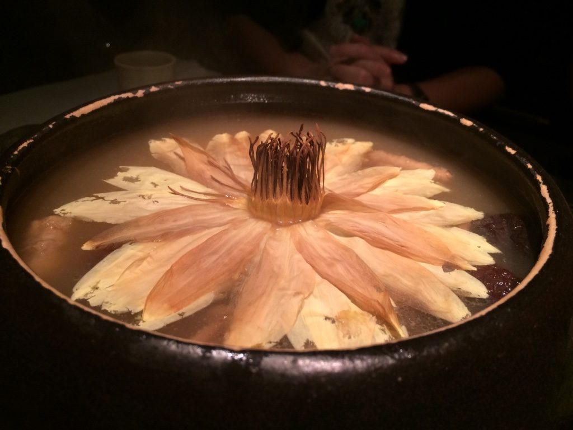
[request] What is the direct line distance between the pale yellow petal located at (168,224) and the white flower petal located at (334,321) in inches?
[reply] 3.0
